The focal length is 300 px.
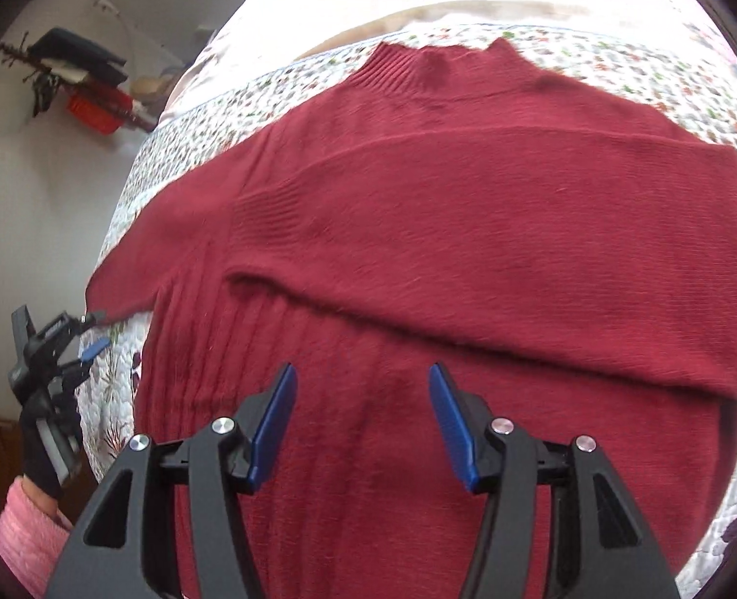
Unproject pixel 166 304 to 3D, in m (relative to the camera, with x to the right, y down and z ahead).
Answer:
(-0.185, 0.005, 0.230)

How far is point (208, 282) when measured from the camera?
225mm

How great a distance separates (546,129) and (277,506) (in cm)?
29.5

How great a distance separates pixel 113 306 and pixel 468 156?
0.466 metres

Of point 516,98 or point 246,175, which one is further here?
point 246,175

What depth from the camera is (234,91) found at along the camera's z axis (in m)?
0.334

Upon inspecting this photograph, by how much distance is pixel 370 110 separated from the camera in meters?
0.202

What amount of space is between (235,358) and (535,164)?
233 mm

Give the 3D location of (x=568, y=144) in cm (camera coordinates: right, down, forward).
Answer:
(12.5, -9.6, 13.7)

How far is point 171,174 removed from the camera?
33.1 centimetres

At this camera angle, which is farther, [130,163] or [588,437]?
[130,163]

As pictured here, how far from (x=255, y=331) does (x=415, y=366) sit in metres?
0.112

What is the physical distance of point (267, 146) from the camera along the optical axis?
24.0 centimetres

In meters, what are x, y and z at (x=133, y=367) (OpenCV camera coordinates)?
(-0.261, 0.077, 0.252)

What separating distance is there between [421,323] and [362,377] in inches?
1.66

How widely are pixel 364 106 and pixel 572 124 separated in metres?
0.159

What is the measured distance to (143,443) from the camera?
0.197 feet

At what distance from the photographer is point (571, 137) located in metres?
0.136

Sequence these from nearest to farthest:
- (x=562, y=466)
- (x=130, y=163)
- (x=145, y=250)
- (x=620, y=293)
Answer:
(x=562, y=466) < (x=620, y=293) < (x=145, y=250) < (x=130, y=163)

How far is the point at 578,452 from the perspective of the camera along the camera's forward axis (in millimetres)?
60

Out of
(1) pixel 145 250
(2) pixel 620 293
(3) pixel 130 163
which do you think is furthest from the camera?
(3) pixel 130 163

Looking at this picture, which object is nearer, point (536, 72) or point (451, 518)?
point (451, 518)

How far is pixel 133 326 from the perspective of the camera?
27.3 centimetres
